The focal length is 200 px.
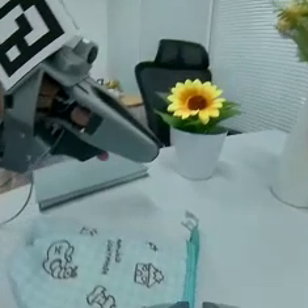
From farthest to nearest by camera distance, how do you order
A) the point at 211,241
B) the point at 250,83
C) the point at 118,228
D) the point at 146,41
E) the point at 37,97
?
the point at 146,41 → the point at 250,83 → the point at 118,228 → the point at 211,241 → the point at 37,97

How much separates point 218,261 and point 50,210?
0.894 feet

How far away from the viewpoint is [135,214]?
297mm

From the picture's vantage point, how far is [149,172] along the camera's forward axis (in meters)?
0.42

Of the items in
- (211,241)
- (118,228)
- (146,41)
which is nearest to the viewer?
(211,241)

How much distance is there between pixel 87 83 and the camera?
19.6 centimetres

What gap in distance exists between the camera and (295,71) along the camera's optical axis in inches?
33.29

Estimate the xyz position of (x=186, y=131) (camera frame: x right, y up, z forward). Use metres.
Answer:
(0.058, 0.042, 0.363)

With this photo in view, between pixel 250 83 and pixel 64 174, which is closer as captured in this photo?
pixel 64 174

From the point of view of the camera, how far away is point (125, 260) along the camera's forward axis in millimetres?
172

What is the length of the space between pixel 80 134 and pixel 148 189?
0.673 feet

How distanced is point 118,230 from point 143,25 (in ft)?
7.24

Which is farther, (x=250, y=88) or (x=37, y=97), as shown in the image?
(x=250, y=88)

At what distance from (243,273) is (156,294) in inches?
4.26

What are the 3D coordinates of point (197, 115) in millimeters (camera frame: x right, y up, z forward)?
(70, 65, 331)

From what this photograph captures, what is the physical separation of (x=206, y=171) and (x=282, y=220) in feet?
0.56

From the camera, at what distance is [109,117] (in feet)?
0.58

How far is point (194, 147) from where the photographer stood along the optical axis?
35.4 centimetres

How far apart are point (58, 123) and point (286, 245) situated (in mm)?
310

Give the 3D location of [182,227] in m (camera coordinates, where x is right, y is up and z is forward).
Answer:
(0.039, -0.103, 0.263)

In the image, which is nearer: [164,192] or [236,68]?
[164,192]

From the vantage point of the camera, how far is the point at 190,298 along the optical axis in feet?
0.50

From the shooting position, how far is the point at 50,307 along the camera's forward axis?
122mm
